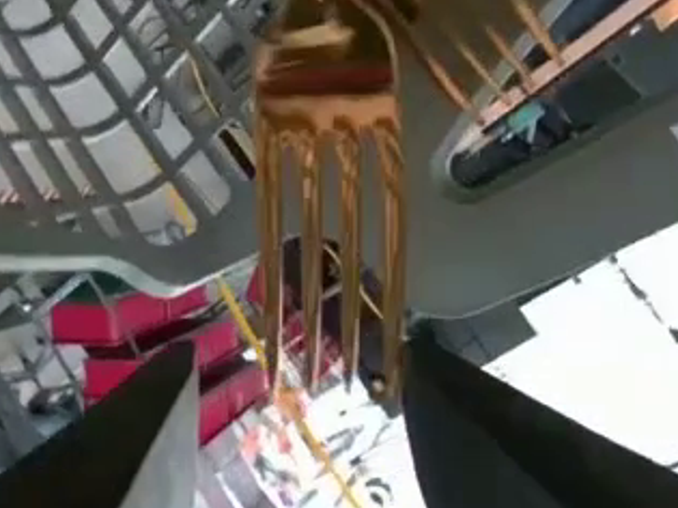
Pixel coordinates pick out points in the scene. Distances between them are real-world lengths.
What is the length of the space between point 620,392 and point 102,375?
2.402 meters

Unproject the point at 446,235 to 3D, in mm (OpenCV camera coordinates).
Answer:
(20, -4, 141)

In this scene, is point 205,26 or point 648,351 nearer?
point 205,26

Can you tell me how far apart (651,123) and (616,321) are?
11.704 feet

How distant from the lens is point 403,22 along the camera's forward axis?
13.0cm

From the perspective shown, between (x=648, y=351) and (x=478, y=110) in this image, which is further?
(x=648, y=351)

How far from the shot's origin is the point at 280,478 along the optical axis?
339.2 centimetres

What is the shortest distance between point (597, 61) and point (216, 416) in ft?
7.277

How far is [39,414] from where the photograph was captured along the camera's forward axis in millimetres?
3568

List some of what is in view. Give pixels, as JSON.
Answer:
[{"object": "gold fork", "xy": [328, 78]}]

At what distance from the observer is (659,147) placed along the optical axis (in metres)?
0.123

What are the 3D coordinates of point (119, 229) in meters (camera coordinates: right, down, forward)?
(-0.047, -0.005, 0.144)

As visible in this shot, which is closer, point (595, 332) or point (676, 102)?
point (676, 102)

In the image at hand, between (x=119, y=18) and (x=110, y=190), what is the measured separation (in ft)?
0.125

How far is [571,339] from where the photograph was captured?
3.535 metres

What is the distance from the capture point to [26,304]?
3.309 metres

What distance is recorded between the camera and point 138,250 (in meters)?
0.145

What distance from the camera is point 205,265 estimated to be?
15.3cm
